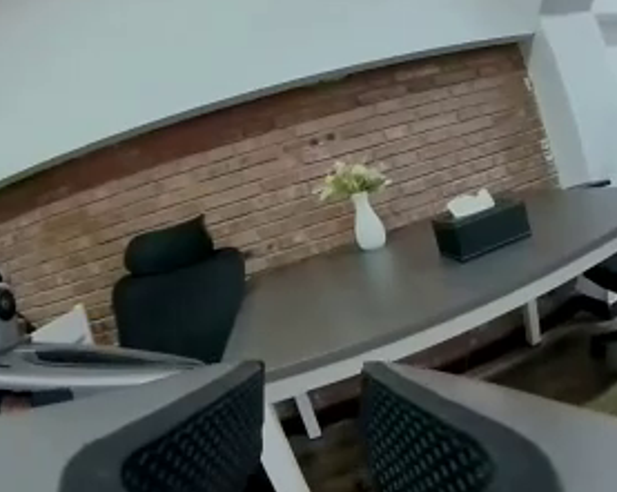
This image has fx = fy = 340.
From the camera, how far is pixel (292,181) (metres)? Leave out the unit. Answer: 1.3
Please determine how far apart pixel (413,163) and pixel (546,388) are. Measure in metres. Leave out the unit. Answer: 1.1
Can you tell how far pixel (546,388) is from the camera (metres)? Leave out the unit. Answer: 1.2
